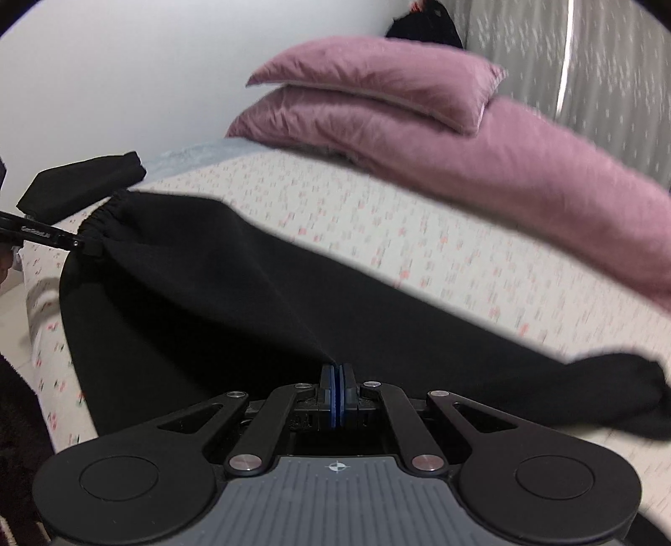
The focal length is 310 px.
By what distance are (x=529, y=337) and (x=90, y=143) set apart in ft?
5.041

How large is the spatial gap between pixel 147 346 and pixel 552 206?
0.625m

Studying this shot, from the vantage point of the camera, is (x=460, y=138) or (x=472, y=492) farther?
(x=460, y=138)

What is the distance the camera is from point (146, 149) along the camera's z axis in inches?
43.62

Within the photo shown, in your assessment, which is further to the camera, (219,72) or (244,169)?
(219,72)

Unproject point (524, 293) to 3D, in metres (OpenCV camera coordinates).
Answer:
(0.243, -0.001, 0.359)

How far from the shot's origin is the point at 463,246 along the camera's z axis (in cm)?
43.7

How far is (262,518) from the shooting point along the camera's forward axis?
0.040 metres

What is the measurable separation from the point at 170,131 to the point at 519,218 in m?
1.429

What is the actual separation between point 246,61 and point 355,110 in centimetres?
109.7

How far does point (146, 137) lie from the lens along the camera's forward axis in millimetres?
1071

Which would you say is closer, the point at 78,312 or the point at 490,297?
the point at 78,312

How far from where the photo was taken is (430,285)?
0.345 m

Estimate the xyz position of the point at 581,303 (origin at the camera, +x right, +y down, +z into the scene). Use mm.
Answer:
(362, 14, 363)

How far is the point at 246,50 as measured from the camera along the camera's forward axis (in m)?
1.173

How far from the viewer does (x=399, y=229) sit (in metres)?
0.454

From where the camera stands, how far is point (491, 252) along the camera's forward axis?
43.9cm

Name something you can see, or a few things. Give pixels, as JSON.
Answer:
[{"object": "cuff", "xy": [621, 390]}, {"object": "black pants", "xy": [218, 303]}]
